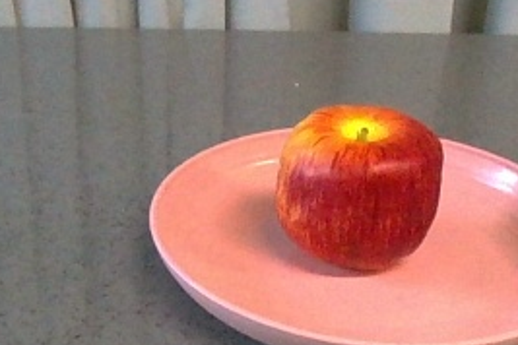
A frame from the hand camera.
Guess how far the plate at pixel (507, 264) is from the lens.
about 351 millimetres
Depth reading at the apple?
about 307 millimetres
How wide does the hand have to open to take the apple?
about 67 millimetres
